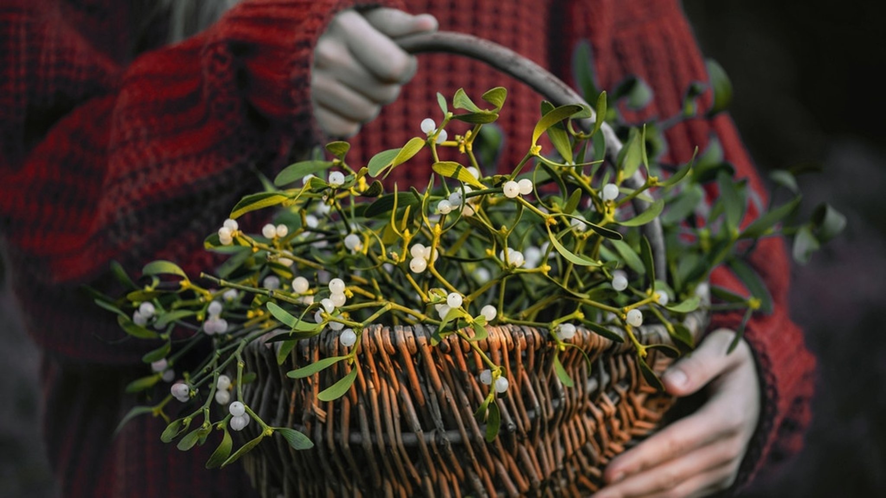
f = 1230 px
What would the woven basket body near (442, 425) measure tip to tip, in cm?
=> 32.8 cm
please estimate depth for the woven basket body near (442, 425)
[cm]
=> 92.4 cm
